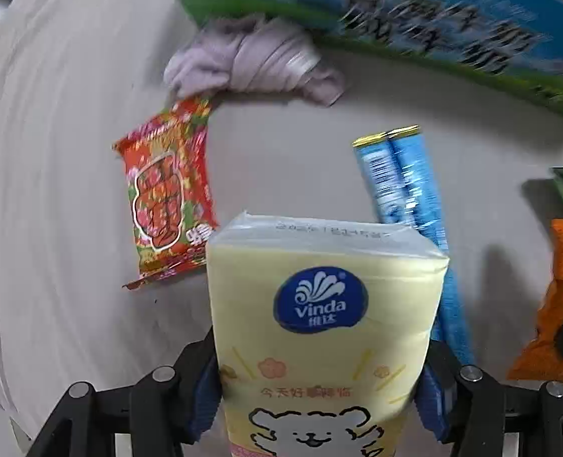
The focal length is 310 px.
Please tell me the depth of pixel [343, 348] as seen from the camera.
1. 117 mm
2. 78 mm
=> 2
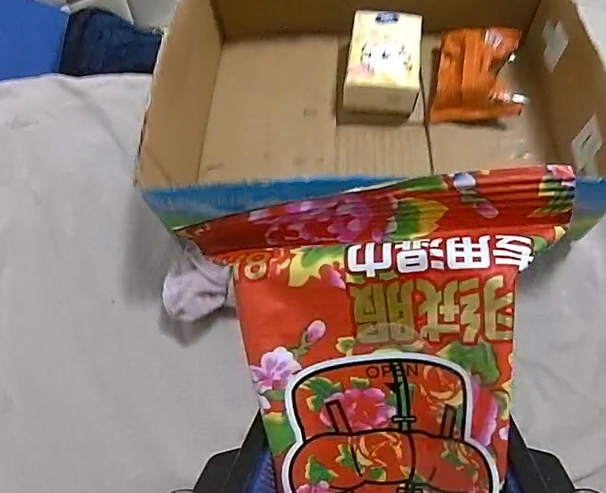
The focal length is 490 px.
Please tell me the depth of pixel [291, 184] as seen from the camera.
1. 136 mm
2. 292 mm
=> 2
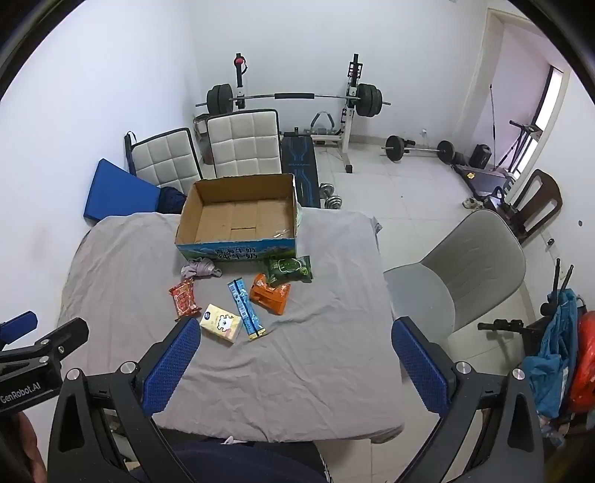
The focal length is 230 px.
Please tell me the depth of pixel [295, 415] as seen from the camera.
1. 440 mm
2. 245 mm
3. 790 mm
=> 1
